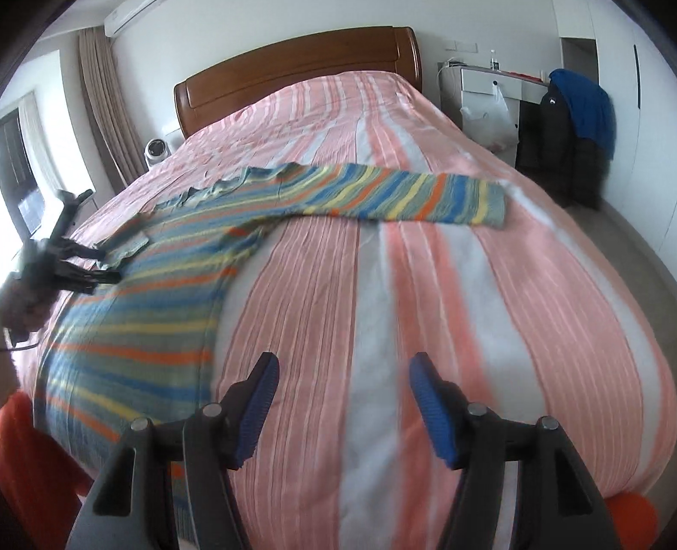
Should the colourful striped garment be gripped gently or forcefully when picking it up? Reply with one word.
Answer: Gently
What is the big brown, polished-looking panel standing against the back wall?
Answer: A wooden headboard
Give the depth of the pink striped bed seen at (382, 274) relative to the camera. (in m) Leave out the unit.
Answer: 0.201
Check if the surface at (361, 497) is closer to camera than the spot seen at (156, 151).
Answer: yes
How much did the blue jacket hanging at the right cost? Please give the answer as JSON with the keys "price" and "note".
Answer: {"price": null, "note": "The photo can't show what the jacket cost."}
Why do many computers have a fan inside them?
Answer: The fan moves air over the hot parts so that they don't overheat.
